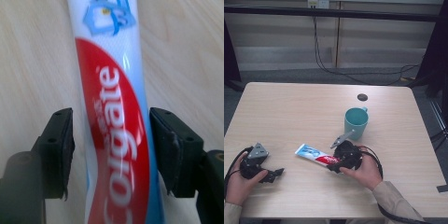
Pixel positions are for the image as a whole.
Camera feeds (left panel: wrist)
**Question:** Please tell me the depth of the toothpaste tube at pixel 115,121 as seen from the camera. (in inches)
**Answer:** about 3.2 inches

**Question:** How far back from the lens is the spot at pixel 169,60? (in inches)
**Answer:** about 5.5 inches

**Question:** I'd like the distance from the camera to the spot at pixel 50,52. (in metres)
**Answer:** about 0.144 metres

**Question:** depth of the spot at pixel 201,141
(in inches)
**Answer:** about 2.8 inches

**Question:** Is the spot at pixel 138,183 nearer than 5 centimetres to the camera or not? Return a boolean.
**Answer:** false

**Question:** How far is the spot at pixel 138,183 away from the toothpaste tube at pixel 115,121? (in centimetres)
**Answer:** about 2.5 centimetres

